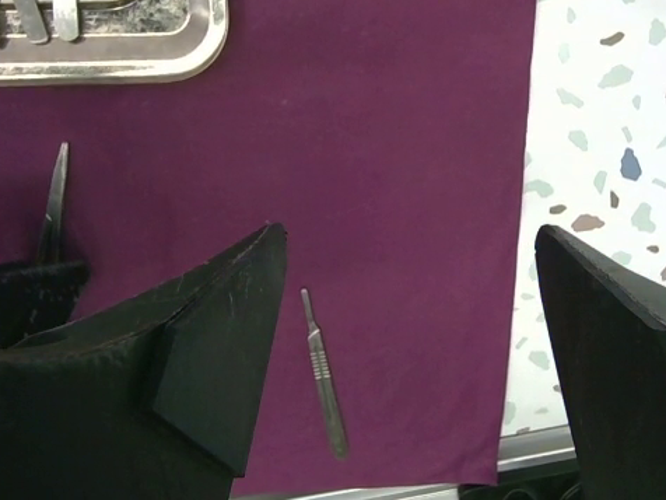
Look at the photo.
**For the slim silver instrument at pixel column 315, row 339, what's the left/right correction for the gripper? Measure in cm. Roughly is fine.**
From here, 6 centimeters to the left.

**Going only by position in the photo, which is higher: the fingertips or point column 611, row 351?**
In the photo, the fingertips appear higher than point column 611, row 351.

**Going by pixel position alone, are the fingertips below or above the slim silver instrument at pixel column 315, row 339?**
In the picture, the fingertips are above the slim silver instrument at pixel column 315, row 339.

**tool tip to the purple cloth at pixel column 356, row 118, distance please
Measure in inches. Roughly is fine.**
7 inches from the fingertips.

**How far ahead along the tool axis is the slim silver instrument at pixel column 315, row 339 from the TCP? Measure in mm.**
About 59 millimeters along the axis.

